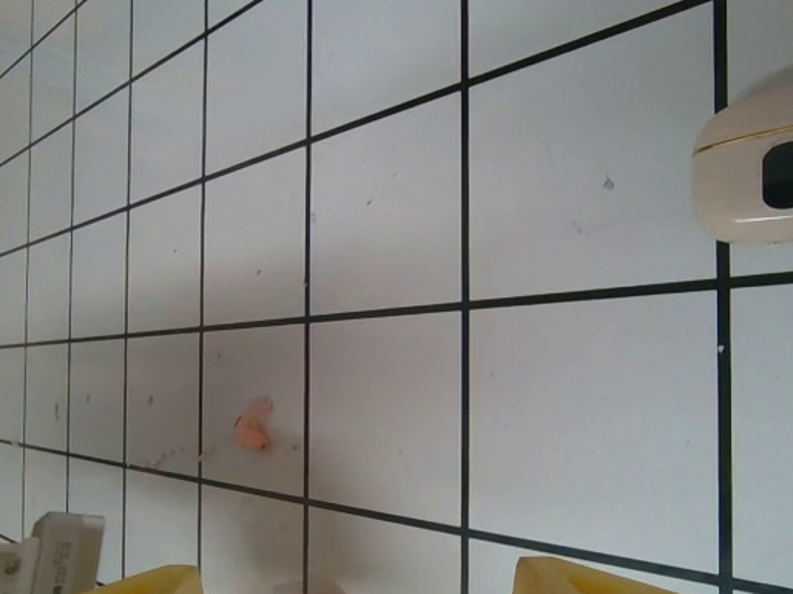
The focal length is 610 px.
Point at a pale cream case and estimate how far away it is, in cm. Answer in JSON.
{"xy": [775, 168], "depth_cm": 17.6}
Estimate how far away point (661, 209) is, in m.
0.218
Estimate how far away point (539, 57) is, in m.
0.250
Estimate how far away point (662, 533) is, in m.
0.215
